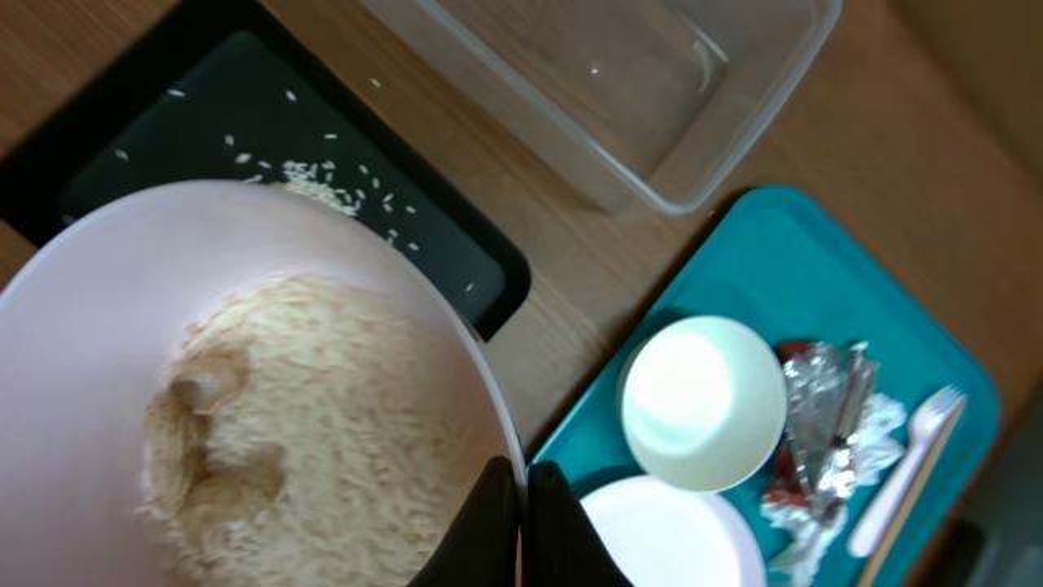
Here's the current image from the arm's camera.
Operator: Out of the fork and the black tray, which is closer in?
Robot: black tray
